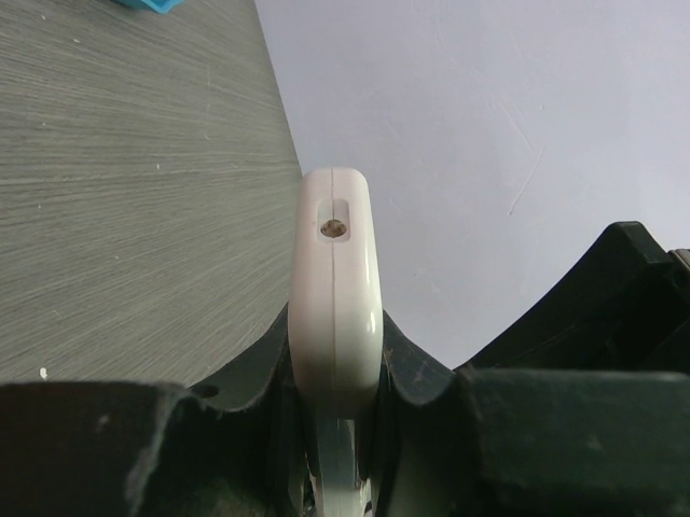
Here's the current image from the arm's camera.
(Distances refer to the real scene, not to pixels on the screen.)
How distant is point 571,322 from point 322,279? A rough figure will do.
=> Around 11 cm.
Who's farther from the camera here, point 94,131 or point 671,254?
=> Point 94,131.
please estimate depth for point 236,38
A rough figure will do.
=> Around 53 cm.
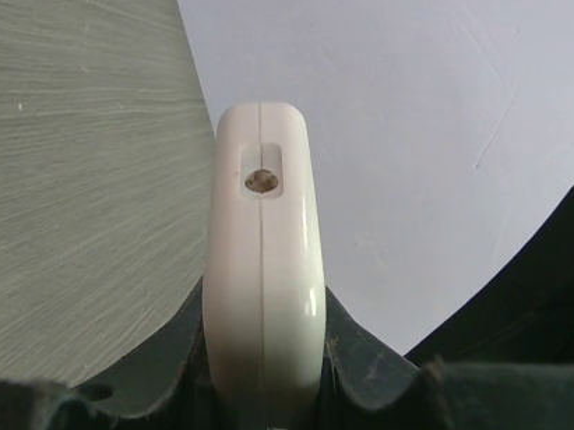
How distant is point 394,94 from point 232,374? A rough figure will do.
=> Around 65 cm.
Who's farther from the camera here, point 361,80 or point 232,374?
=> Point 361,80.
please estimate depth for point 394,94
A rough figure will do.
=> Around 68 cm.
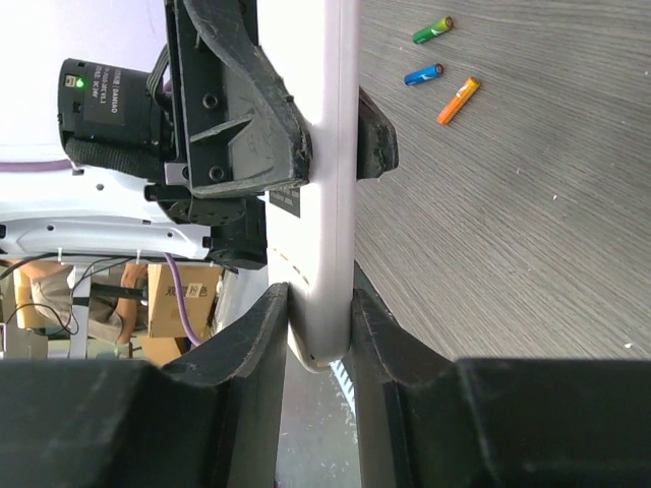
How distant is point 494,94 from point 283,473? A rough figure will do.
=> Around 56 cm.
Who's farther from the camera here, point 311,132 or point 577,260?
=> Point 577,260.
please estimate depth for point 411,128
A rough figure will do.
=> Around 38 cm.
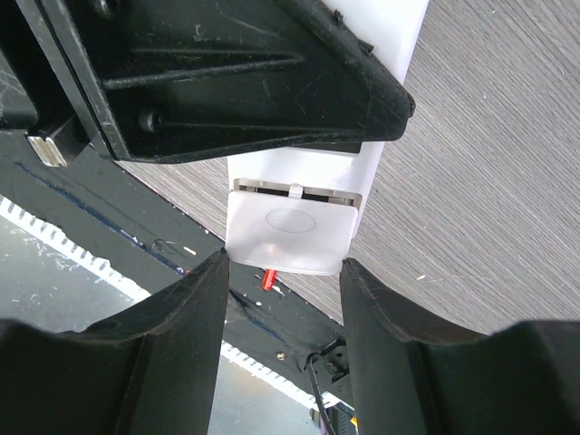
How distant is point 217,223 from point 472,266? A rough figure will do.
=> Around 24 cm.
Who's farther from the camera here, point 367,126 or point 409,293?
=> Point 409,293.
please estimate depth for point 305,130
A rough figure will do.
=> Around 10 cm.
